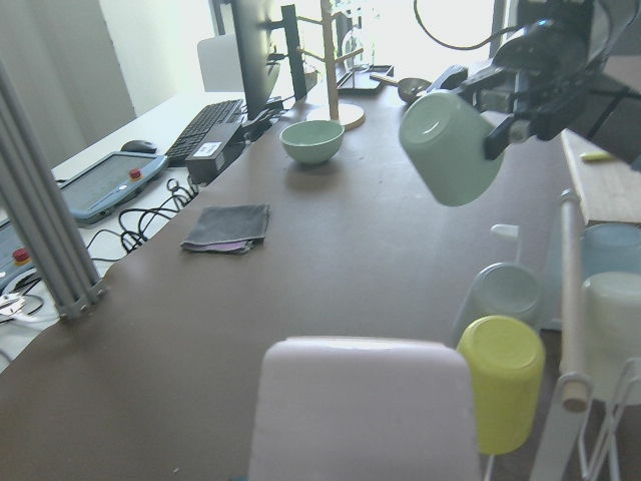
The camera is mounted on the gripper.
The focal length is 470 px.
Prompt: does the point at (437, 307) sit closer to the lens than the point at (462, 232) does
Write 1 for yes and 0 for no.
Response: 1

Prompt: Checking: how far is the point at (285, 153) from my camera right now? No need to be exact.
Response: 41 in, roughly.

Prompt: So how much further back is the point at (78, 96) than the point at (554, 430), then? No need to be exact.
Response: The point at (78, 96) is farther by 84 in.

